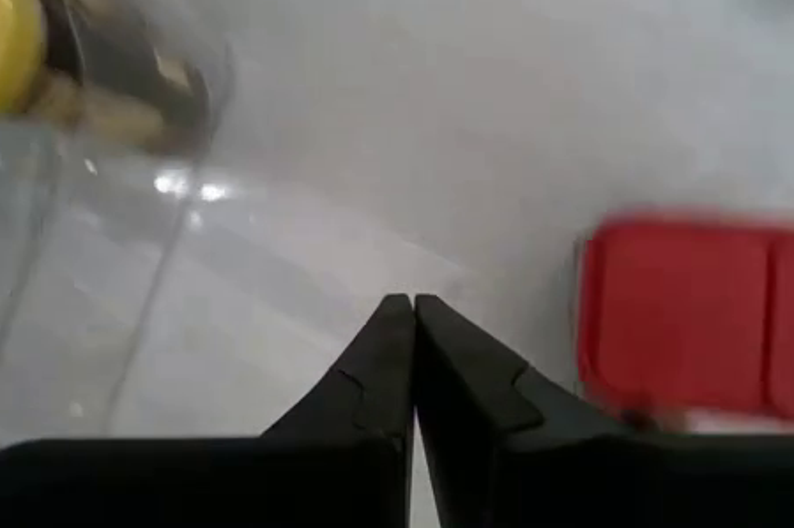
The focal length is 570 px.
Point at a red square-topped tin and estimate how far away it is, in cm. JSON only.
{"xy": [741, 322], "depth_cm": 12.9}
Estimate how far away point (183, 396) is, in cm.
26.8
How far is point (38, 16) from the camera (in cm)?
17.2
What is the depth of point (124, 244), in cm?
28.6
